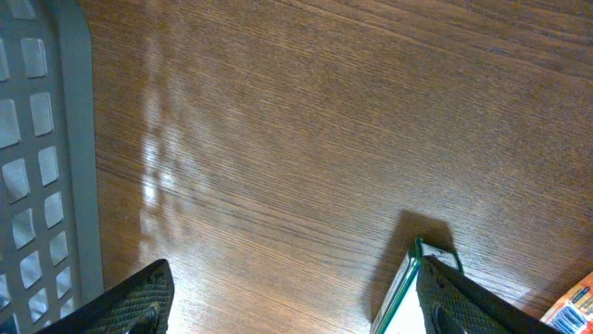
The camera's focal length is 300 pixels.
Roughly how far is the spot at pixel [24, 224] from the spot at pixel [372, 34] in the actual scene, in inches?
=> 9.8 in
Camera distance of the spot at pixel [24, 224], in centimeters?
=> 19.3 cm
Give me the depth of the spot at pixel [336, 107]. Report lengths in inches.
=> 7.6 in
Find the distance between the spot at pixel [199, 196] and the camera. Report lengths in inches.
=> 9.7 in
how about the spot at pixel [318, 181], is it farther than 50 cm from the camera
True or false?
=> false
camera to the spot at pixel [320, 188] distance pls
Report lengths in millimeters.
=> 218 mm
